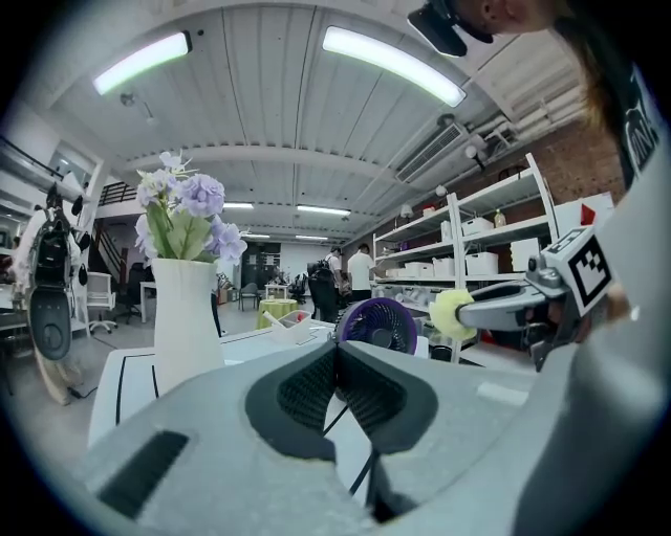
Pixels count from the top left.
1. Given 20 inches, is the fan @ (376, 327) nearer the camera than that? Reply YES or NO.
YES
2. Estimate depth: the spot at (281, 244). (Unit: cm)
499.3 centimetres
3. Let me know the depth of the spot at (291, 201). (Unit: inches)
147.3 inches
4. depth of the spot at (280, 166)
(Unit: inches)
96.3 inches
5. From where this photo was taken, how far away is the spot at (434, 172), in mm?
2007 millimetres
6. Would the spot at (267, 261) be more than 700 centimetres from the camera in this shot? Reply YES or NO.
NO
